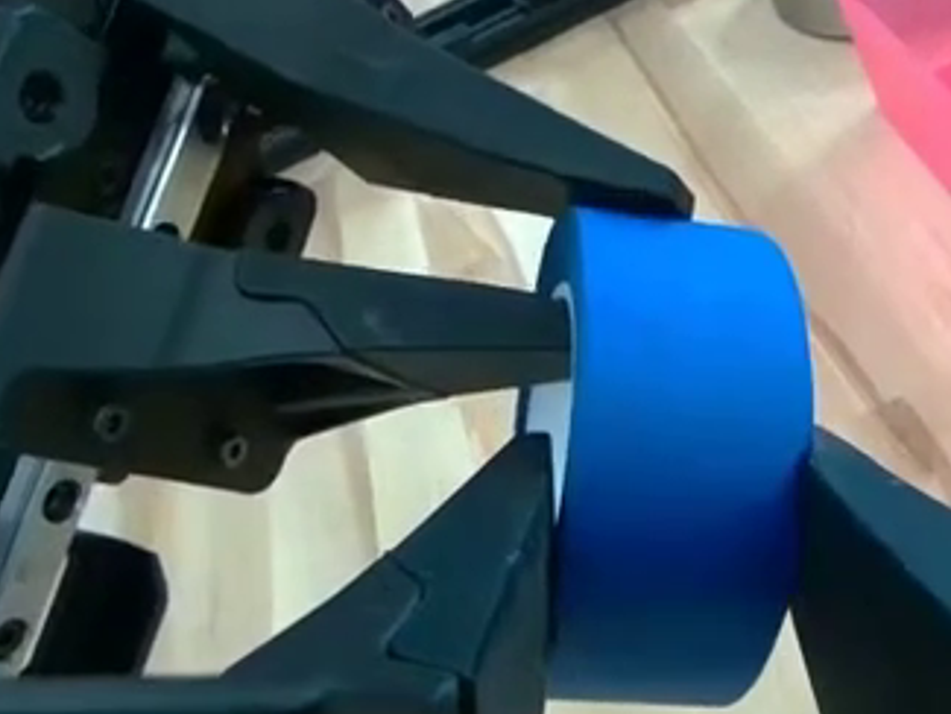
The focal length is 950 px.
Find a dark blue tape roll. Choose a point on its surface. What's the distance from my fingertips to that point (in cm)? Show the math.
Where the fingertips would meet: at (687, 485), depth ≈ 10.9 cm
Dark blue tape roll: at (680, 414), depth ≈ 9.8 cm
Forward = object depth − fingertip depth = 9.8 − 10.9 = -1.1 cm
Right of the fingertips ≈ -0.2 cm
Down from the fingertips ≈ -0.9 cm
Distance = √(forward² + right² + down²) = √((-1.1)² + (-0.2)² + (-0.9)²) = 1.4 cm
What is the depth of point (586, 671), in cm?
10.1
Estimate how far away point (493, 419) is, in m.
0.387
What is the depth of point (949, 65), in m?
0.425
